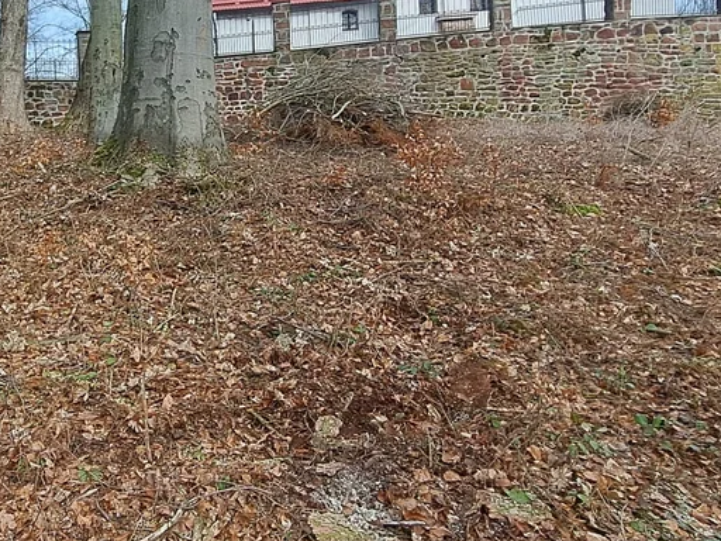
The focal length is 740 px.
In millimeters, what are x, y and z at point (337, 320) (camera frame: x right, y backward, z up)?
(-156, -4091, -263)

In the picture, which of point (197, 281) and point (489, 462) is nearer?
point (489, 462)

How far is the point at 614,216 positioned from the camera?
6.24 metres

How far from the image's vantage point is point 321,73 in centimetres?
978

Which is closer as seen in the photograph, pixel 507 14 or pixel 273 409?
pixel 273 409

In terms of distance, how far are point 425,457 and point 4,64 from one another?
35.9ft

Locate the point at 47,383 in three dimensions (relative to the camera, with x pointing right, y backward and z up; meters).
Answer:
(-1.51, -3.37, -0.56)

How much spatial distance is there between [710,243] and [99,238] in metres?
4.12

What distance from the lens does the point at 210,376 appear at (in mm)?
3501

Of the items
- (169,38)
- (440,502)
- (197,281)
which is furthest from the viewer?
(169,38)

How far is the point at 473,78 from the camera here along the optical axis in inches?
589

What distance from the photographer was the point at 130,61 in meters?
5.57

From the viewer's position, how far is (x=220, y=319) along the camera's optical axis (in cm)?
403

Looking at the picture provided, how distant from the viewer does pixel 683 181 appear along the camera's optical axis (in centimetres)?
726

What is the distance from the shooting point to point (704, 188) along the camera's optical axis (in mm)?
7010

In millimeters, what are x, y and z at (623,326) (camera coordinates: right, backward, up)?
(1295, -4462, -276)

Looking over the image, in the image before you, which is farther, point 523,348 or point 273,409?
point 523,348

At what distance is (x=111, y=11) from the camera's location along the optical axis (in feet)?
29.6

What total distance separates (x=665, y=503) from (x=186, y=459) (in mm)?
1745

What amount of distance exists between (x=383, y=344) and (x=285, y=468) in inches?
42.6

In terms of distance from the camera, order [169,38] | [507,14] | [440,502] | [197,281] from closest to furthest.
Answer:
1. [440,502]
2. [197,281]
3. [169,38]
4. [507,14]

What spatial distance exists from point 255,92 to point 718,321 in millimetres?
11330

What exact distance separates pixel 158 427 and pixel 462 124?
996 centimetres
